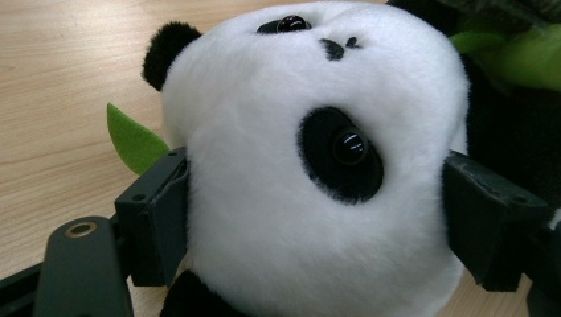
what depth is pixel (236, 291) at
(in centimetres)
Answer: It's roughly 7.9 centimetres from the lens.
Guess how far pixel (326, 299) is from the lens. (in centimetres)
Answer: I'd estimate 7.4 centimetres.
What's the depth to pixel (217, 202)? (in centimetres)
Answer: It's 8.2 centimetres away.
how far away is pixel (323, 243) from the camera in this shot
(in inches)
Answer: 2.9 inches from the camera.
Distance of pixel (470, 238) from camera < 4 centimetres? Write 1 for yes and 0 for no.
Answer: 0
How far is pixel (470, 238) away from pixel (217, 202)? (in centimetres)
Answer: Around 6.6 centimetres, point to point.
